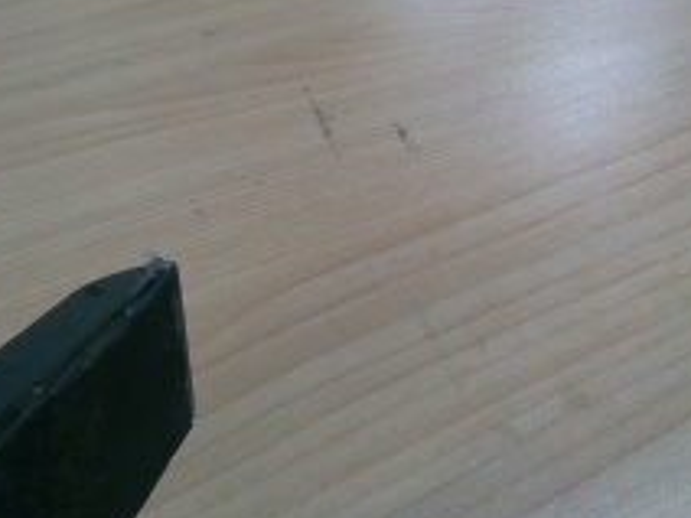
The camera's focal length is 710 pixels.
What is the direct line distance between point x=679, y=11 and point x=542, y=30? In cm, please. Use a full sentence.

A string stretched from point x=679, y=11 to point x=542, y=30 would measure 5.1cm.

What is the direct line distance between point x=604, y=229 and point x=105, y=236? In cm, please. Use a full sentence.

A string stretched from point x=604, y=229 to point x=105, y=236 would measure 13.6cm.

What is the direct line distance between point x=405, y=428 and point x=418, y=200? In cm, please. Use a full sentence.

A string stretched from point x=405, y=428 to point x=418, y=200 would measure 7.0cm.

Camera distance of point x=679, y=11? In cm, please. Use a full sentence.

From the viewpoint of this photo, point x=679, y=11 is 24.0cm away.

